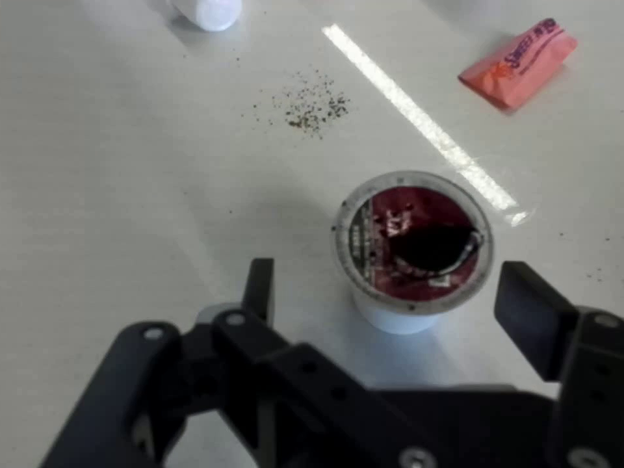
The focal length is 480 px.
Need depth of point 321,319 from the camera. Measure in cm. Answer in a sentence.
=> The estimated depth of point 321,319 from the camera is 18.7 cm.
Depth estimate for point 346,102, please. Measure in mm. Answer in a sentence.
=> Point 346,102 sits 237 mm from the camera.
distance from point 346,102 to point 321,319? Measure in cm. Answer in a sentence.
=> A straight line from point 346,102 to point 321,319 would be 11.1 cm long.
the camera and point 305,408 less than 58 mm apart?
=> no
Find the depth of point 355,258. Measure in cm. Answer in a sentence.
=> In camera coordinates, point 355,258 has a depth of 14.9 cm.
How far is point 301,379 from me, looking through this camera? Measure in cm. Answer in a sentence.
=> Point 301,379 is at a depth of 8.9 cm.
